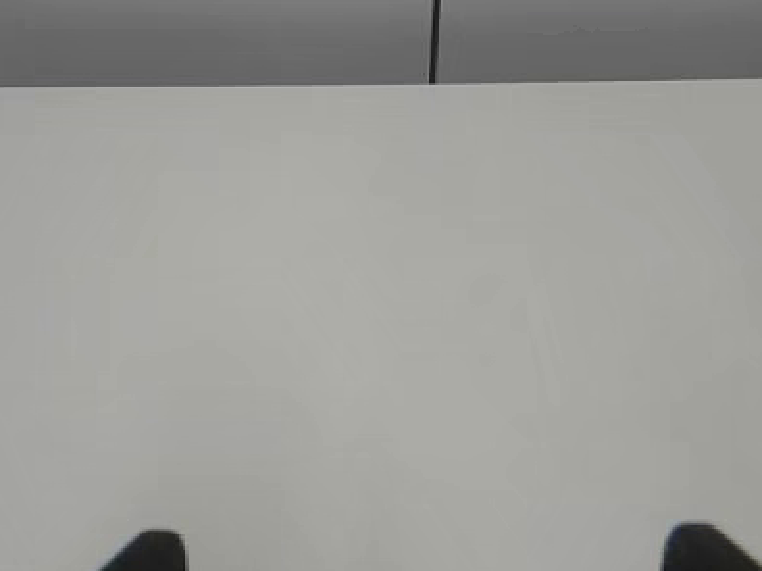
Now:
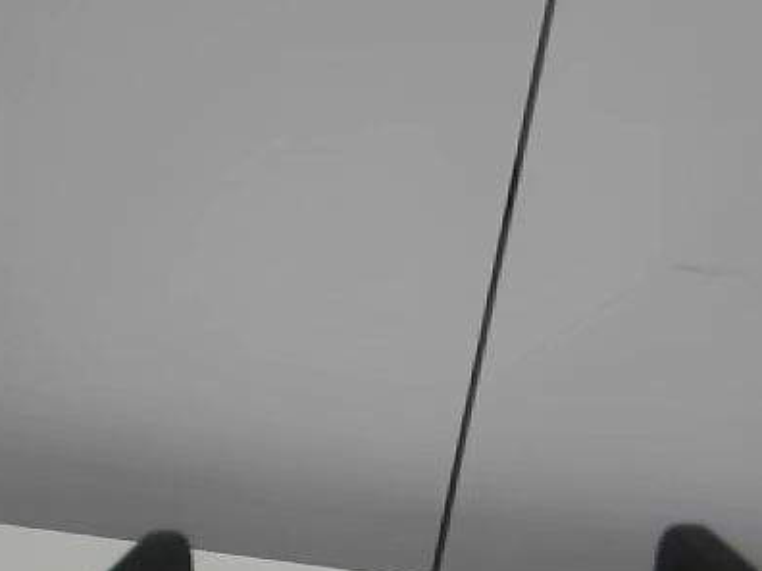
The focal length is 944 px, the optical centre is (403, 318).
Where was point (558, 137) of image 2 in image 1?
out of view
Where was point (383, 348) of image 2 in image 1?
out of view
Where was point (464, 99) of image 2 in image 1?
out of view
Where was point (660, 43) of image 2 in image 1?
out of view
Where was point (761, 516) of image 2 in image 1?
out of view
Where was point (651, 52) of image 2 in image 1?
out of view
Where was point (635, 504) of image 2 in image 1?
out of view
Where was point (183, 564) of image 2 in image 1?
on the gripper
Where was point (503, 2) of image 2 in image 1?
out of view
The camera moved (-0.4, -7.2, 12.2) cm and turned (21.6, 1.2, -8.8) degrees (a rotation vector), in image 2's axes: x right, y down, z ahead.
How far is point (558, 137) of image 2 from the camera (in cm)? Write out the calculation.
Match in image 1: out of view, so can't triangulate
Depth by eye ~ 57.9 cm
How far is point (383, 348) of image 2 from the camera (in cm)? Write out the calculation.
Match in image 1: out of view, so can't triangulate
Depth by eye ~ 62.8 cm
